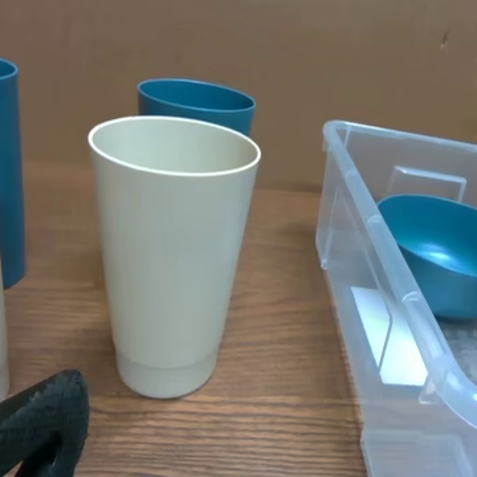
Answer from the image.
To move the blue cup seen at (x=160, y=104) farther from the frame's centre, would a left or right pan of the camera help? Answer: right
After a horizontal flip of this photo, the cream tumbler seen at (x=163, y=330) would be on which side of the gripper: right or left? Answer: right
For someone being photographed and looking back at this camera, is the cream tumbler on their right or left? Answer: right
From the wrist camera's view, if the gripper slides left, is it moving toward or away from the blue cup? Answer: toward
